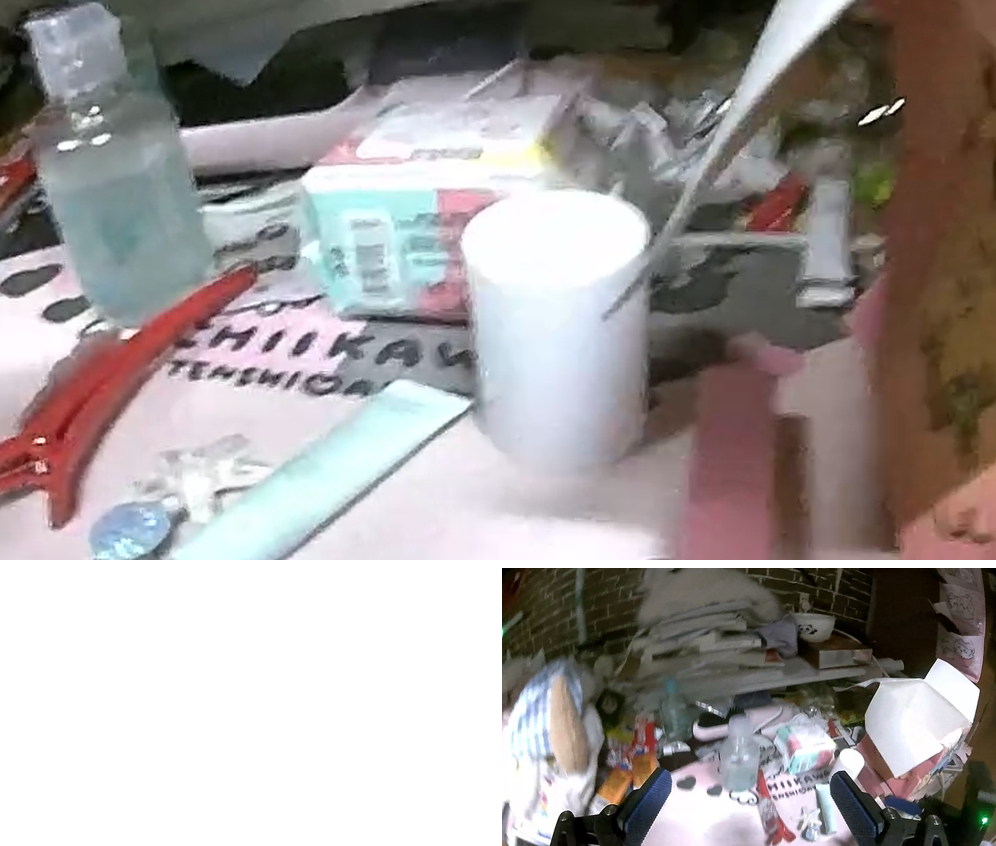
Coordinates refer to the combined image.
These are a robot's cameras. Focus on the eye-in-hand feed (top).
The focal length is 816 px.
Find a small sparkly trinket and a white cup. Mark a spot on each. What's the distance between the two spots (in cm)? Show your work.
Small sparkly trinket: at (130, 534), depth: about 17.7 cm
White cup: at (554, 347), depth: about 16.4 cm
Offset across the image: about 10.2 cm
Depth offset = 17.7 - 16.4 = 1.3 cm
Distance = sqrt(offset across the image^2 + depth offset^2) = sqrt(10.2^2 + 1.3^2) = 10.3 cm
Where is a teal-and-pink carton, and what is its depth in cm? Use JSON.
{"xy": [422, 221], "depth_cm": 21.7}
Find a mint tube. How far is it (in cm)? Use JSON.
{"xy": [318, 495], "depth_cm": 17.7}
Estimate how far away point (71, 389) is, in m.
0.21
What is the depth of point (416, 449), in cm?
19.7
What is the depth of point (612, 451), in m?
0.18
